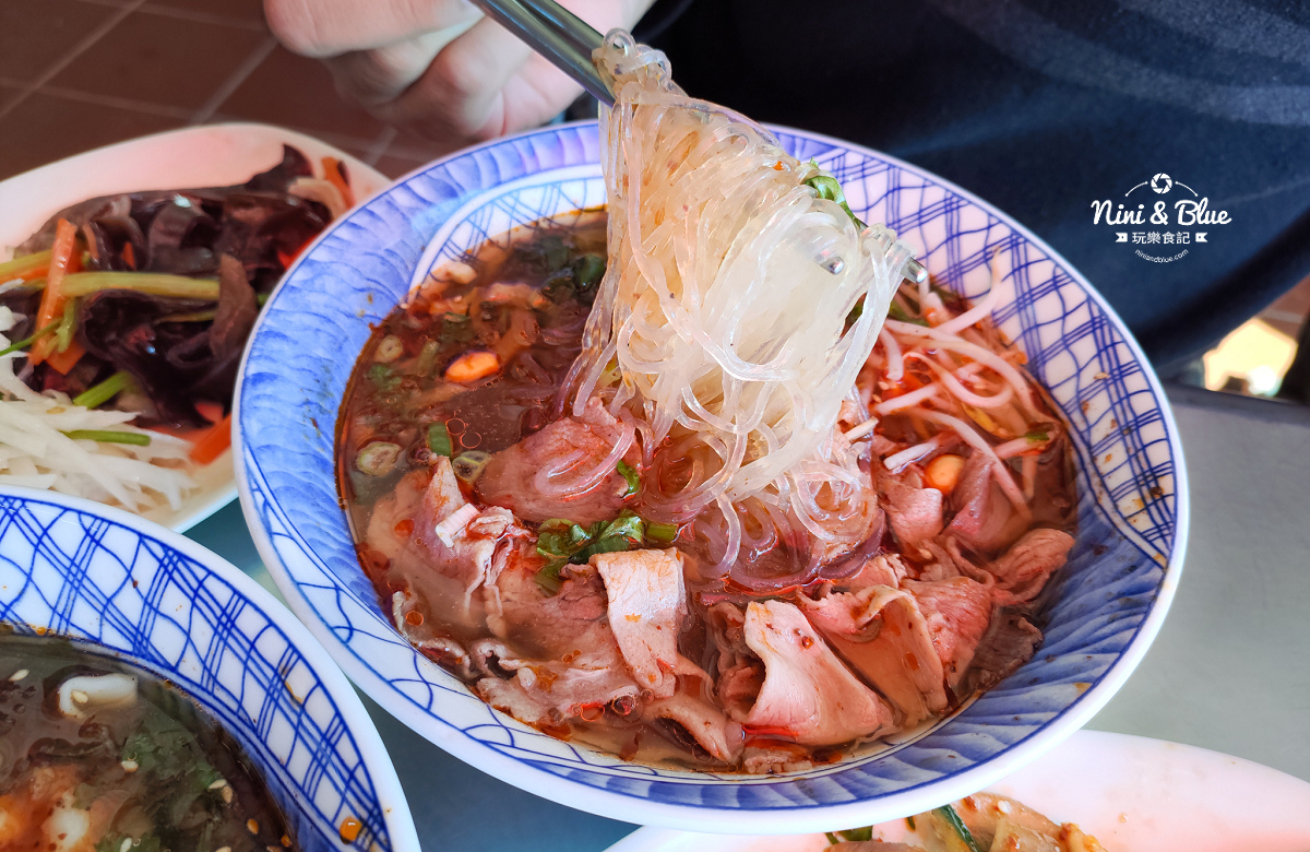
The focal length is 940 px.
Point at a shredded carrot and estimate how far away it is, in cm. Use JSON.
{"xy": [55, 288], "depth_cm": 25.6}
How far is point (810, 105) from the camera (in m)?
0.314
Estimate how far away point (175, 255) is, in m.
0.271
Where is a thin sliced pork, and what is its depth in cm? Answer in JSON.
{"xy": [546, 452], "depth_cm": 20.3}
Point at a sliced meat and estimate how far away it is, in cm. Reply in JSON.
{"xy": [432, 556], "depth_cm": 18.7}
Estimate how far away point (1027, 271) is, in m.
0.233
